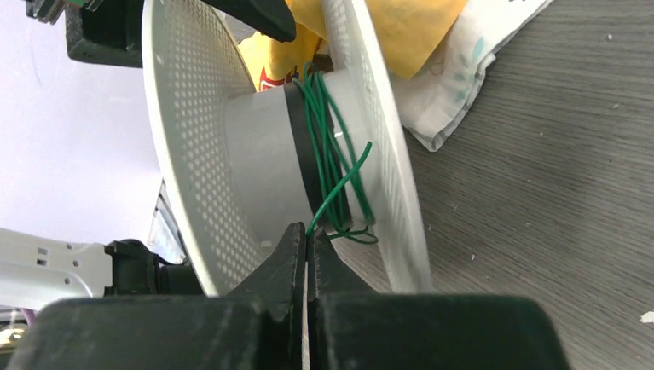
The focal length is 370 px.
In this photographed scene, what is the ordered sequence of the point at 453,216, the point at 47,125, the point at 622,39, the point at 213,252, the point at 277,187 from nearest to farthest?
the point at 213,252 → the point at 277,187 → the point at 622,39 → the point at 453,216 → the point at 47,125

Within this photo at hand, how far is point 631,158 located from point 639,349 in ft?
0.275

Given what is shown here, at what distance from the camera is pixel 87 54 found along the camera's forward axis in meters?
0.174

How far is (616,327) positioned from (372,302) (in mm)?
190

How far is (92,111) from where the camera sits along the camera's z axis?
58.9 centimetres

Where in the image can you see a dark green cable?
[327,145]

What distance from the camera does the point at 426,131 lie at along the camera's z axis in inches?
9.73

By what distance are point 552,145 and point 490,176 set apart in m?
0.036

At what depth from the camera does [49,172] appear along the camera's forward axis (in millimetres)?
585

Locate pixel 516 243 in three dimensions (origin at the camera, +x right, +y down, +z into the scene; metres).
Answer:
(0.104, 0.032, 0.204)

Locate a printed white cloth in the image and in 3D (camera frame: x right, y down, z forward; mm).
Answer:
(470, 60), at (86, -75, 224)

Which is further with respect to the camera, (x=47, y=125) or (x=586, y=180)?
(x=47, y=125)

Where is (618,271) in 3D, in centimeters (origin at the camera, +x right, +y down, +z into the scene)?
(13.2, 3.9, 16.9)

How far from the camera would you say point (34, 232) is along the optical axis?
23.81 inches

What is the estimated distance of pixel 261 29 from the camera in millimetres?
172

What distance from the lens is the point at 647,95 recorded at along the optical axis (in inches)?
6.72

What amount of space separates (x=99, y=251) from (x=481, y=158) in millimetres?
359

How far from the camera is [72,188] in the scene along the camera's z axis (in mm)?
615

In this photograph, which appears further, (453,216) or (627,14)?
(453,216)
